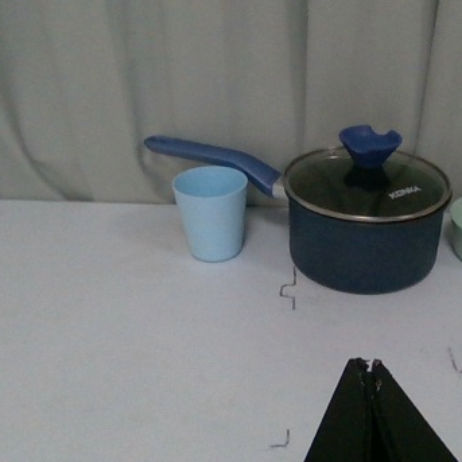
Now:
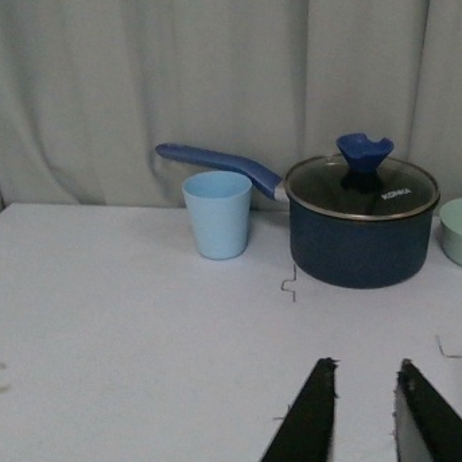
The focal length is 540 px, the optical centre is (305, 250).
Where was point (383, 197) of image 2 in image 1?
[390, 196]
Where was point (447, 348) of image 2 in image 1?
[461, 362]
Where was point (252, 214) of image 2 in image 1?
[249, 211]
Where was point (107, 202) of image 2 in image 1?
[93, 198]
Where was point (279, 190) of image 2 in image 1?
[277, 187]
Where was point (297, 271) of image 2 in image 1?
[296, 274]
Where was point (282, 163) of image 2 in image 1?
[280, 156]
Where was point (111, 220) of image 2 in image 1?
[98, 218]
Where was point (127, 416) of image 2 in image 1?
[109, 443]
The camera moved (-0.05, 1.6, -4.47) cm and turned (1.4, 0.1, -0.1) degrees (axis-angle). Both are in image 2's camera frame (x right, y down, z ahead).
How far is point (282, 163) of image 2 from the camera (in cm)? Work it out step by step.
Match in image 1: (280, 156)
Lens distortion: small
With the camera's turn undone = (280, 156) rotated by (-1.4, -0.1, 0.1) degrees = (279, 169)
Disparity in y = 169 − 163 = 6 px, too small to triangulate
Depth ≈ 66.6 cm
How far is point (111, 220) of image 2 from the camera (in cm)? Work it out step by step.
Match in image 1: (98, 218)
Lens distortion: small
With the camera's turn undone = (98, 218) rotated by (-1.4, -0.1, 0.1) degrees = (97, 231)
Disparity in x = 97 − 111 = -14 px
Pixels from centre = 97 − 305 = -208 px
Depth = (focal length × move right − pixels from centre × move ahead) ÷ disparity = (540 × (-0.05) − (-208) × (-4.47)) ÷ (-14) = (-27 − 929.76) ÷ (-14) = -956.76 ÷ (-14) = 68.3 cm
